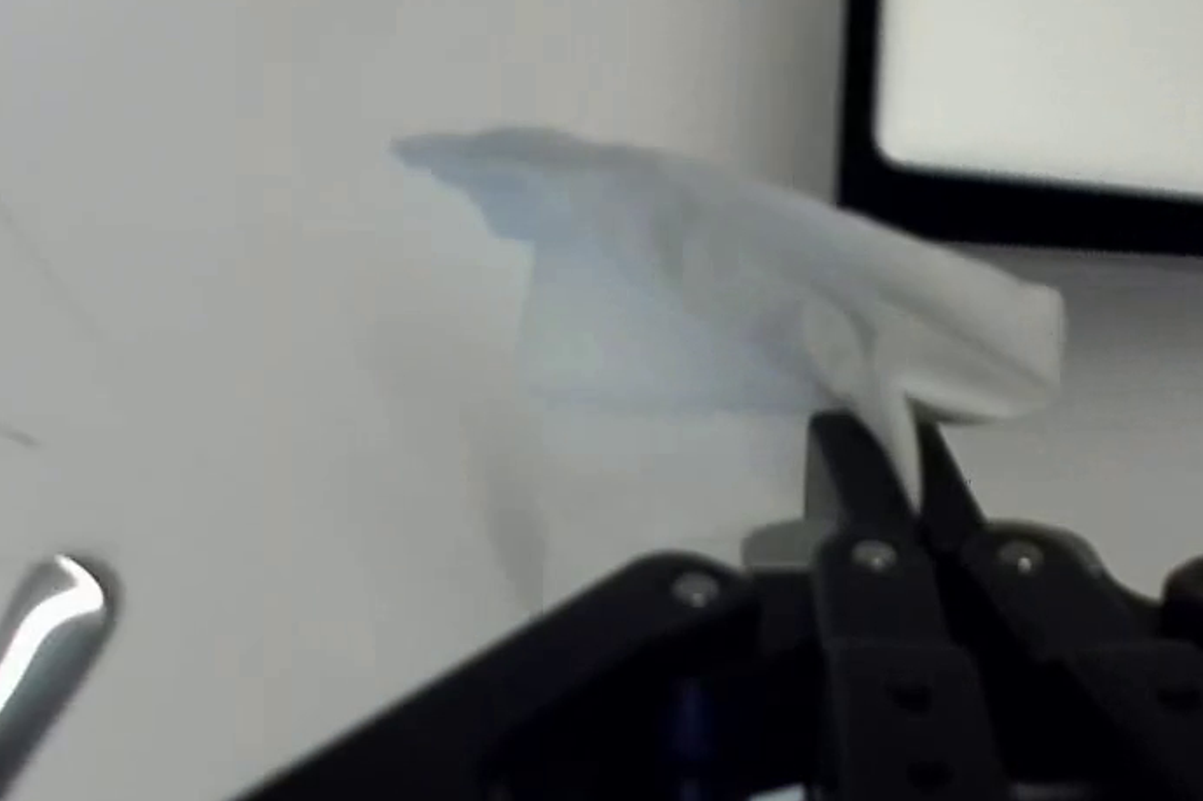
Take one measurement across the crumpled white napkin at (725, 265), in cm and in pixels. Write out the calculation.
Real size ≈ 3.5 cm
Opposite edges: (687, 414), (749, 176)
Apparent size = √((749 − 687)² + (414 − 176)²) = 246 px
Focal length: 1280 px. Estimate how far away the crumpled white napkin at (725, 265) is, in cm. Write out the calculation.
Distance from the camera = focal length × real size / apparent size = 1280 × 3.5 / 246 = 18.2 cm
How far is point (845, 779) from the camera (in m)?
0.09
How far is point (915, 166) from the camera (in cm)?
18.2
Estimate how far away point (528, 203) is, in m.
0.18
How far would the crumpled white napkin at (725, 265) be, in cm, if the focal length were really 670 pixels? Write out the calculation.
Distance from the camera = focal length × real size / apparent size = 670 × 3.5 / 246 = 9.5 cm
